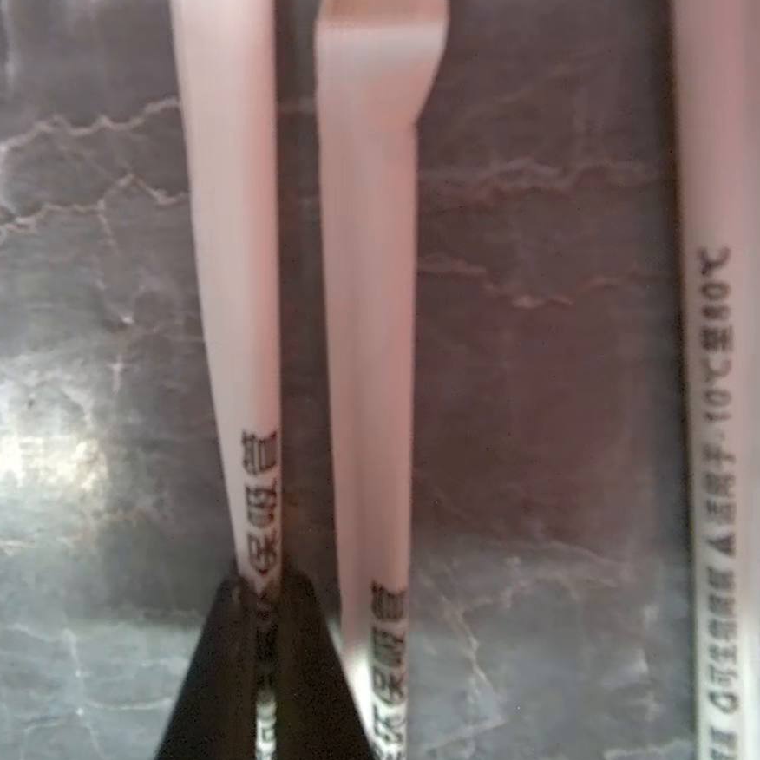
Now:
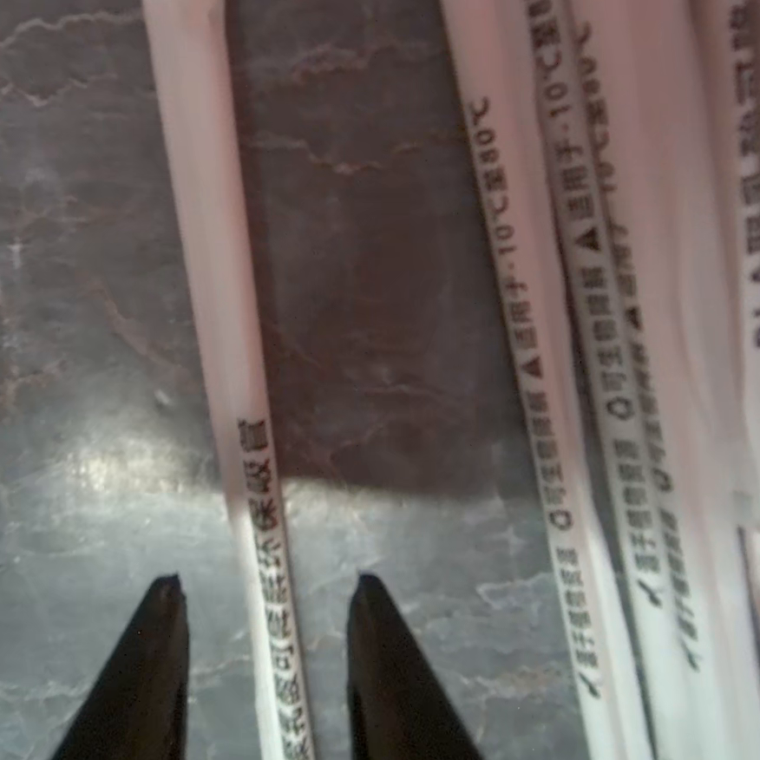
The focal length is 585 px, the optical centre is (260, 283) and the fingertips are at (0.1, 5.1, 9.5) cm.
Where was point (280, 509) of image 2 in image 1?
[407, 679]
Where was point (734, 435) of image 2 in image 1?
out of view
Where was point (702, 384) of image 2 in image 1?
out of view
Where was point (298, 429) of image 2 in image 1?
[430, 583]
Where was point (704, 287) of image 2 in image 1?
out of view
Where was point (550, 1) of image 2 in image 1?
out of view
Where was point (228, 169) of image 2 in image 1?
[402, 304]
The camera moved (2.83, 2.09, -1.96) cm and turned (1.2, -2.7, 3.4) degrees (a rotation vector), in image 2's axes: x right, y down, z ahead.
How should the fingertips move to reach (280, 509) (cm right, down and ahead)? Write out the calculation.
Match in image 1: (407, 679)
Lens distortion: small
Corrected for the turn = (407, 679) rotated by (-1.2, 2.7, -3.4) degrees = (463, 692)
Disparity in x = 463 − 280 = 183 px
Pixels from centre = 463 − 260 = 203 px
Depth = (focal length × move right − pixels from centre × move ahead) ÷ disparity = (585 × 2.83 − 203 × (-1.96)) ÷ 183 = (1655.55 − (-397.88)) ÷ 183 = 2053.43 ÷ 183 = 11.2 cm
Right of the camera ≈ 0.4 cm
Down from the camera ≈ 4.1 cm
Offset = (right, down, depth) − fingertips = (0.4, 4.1, 11.2) − (0.1, 5.1, 9.5) = (0.3, -1.0, 1.7) cm
Would the fingertips close on that exact spot? no
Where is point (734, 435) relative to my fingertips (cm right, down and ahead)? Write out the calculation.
Match in image 1: out of view, so can't triangulate
Depth by eye ≈ 10.5 cm
Right of the camera = (x − centre x) × depth ÷ focal length = (734 − 260) × 10.5 ÷ 585 = 8.5 cm
Down from the camera = (y − centre y) × depth ÷ focal length = (435 − 283) × 10.5 ÷ 585 = 2.7 cm
Offset = (right, down, depth) − fingertips = (8.5, 2.7, 10.5) − (0.1, 5.1, 9.5) = (8.4, -2.4, 1.0) cm
Would the fingertips close on that exact spot? no
